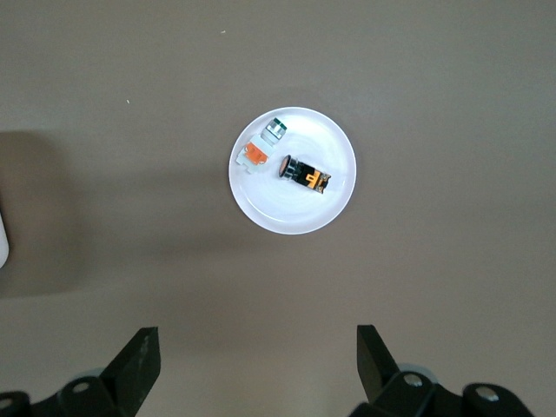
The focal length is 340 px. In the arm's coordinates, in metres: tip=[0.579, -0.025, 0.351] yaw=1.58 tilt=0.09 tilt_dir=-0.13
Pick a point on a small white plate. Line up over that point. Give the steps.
Small white plate: pixel (295, 213)
Going straight down, the gripper lands at: (273, 202)
Offset right in the picture ~ 0.034 m
Offset up in the picture ~ -0.017 m
Picture right, in the arm's axes = (cos(yaw), sin(yaw)) = (cos(1.58), sin(1.58)) = (-0.009, 1.000)
Picture up, in the arm's axes = (-sin(yaw), cos(yaw)) = (-1.000, -0.009)
Move = offset right * picture right + offset up * picture up = 0.034 * (-0.009, 1.000) + (-0.017) * (-1.000, -0.009) = (0.017, 0.034) m
Goal = tip + move = (0.579, -0.025) + (0.017, 0.034) = (0.596, 0.009) m
Length of the move = sqrt(0.017**2 + 0.034**2) = 0.038 m
Lined up before the move (within 0.02 m)? 0.038 >= 0.02, so no
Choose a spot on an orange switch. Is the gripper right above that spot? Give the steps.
Orange switch: pixel (304, 174)
Going straight down, the gripper lands at: (273, 202)
Offset right in the picture ~ 0.044 m
Offset up in the picture ~ 0.046 m
Picture right, in the arm's axes = (cos(yaw), sin(yaw)) = (cos(1.58), sin(1.58)) = (-0.009, 1.000)
Picture up, in the arm's axes = (-sin(yaw), cos(yaw)) = (-1.000, -0.009)
Move = offset right * picture right + offset up * picture up = 0.044 * (-0.009, 1.000) + 0.046 * (-1.000, -0.009) = (-0.046, 0.044) m
Goal = tip + move = (0.579, -0.025) + (-0.046, 0.044) = (0.533, 0.019) m
Length of the move = sqrt((-0.046)**2 + 0.044**2) = 0.064 m
Lined up (within 0.02 m)? 0.064 >= 0.02, so no
